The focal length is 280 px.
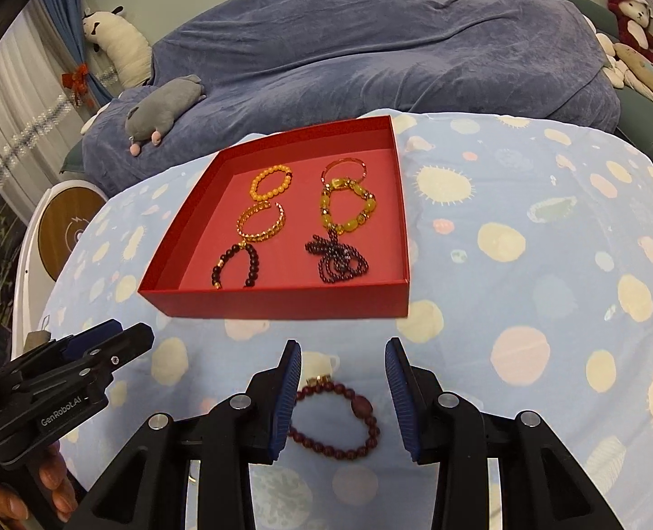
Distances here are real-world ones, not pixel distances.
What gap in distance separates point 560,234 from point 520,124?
0.798 feet

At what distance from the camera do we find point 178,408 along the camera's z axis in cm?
19.7

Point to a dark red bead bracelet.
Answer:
(341, 423)

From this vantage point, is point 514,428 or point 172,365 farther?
point 172,365

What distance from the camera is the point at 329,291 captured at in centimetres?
17.7

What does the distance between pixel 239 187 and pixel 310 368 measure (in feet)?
0.905

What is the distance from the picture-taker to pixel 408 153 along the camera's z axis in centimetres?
31.1

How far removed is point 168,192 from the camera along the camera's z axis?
44.7 cm

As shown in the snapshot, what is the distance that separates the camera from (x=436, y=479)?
125mm

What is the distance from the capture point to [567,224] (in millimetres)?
201

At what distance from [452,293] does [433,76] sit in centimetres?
77.0

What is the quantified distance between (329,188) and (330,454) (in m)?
0.257

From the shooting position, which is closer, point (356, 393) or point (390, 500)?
point (390, 500)

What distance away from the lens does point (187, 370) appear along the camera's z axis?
0.717 feet

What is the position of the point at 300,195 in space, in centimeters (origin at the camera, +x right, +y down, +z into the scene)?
(-3.0, -8.0, 31.8)

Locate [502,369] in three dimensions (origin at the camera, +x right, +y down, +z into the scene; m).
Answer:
(0.119, 0.070, 0.153)

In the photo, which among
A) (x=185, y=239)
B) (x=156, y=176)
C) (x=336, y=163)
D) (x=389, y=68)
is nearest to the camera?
(x=185, y=239)

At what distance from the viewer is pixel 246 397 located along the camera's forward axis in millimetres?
77
